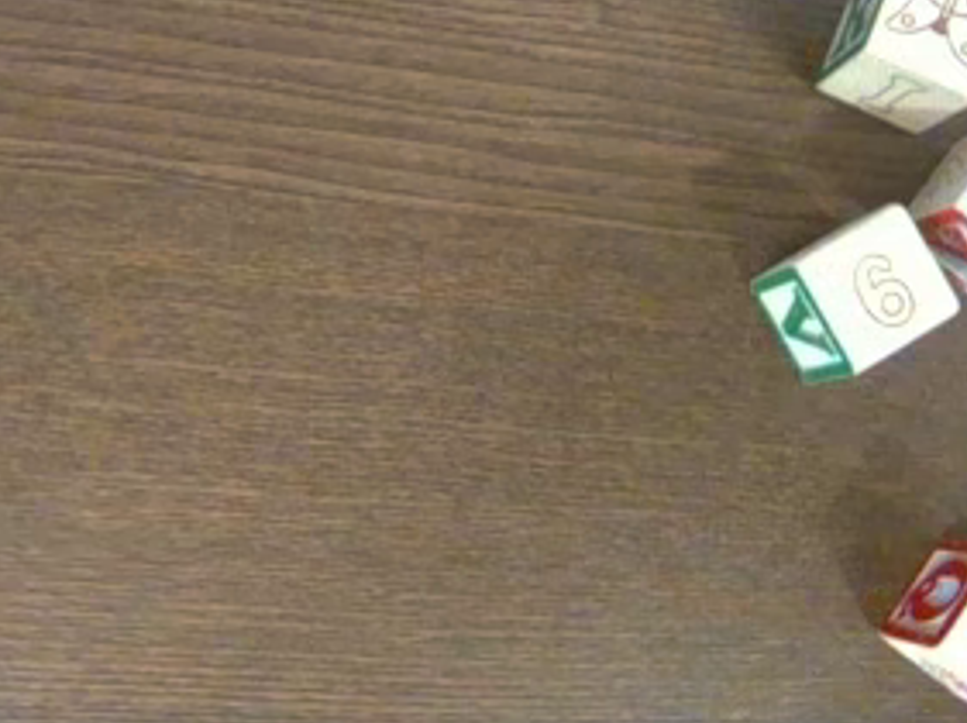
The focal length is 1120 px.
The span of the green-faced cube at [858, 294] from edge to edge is 4 cm.
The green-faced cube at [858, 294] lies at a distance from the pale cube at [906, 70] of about 5 cm.
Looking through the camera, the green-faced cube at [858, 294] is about 26 cm away.
